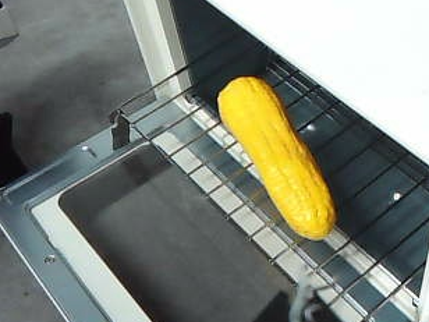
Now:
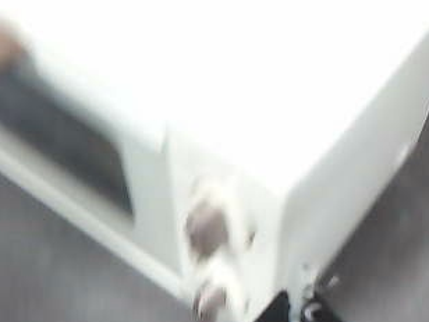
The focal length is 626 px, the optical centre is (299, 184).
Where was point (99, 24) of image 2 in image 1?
[395, 84]
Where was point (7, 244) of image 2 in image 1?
[256, 268]
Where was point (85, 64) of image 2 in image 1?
[380, 120]
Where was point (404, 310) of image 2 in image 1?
out of view
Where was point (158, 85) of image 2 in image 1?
out of view
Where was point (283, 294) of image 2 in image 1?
on the gripper
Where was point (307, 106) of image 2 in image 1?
out of view
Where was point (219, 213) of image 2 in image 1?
out of view
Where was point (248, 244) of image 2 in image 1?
out of view
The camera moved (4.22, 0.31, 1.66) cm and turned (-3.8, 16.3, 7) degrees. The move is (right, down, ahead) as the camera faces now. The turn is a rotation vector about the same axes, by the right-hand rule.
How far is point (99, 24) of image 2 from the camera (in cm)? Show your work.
Match in image 1: (395, 84)
Lens distortion: small
Corrected for the turn = (395, 84) rotated by (3.8, -16.3, -7) degrees = (200, 41)
Shift in x = 200 - 99 = 101 px
Pixels from centre = 200 - 299 = -99 px
Depth = (focal length · move right - pixels from centre · move ahead) / shift = (626 · 4.22 - (-99) · 1.66) / 101 = (2641.72 - (-164.34)) / 101 = 2806.06 / 101 = 27.8 cm
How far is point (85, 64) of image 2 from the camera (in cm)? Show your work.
Match in image 1: (380, 120)
Lens distortion: small
Corrected for the turn = (380, 120) rotated by (3.8, -16.3, -7) degrees = (190, 78)
Shift in x = 190 - 85 = 105 px
Pixels from centre = 190 - 299 = -109 px
Depth = (focal length · move right - pixels from centre · move ahead) / shift = (626 · 4.22 - (-109) · 1.66) / 105 = (2641.72 - (-180.94)) / 105 = 2822.66 / 105 = 26.9 cm
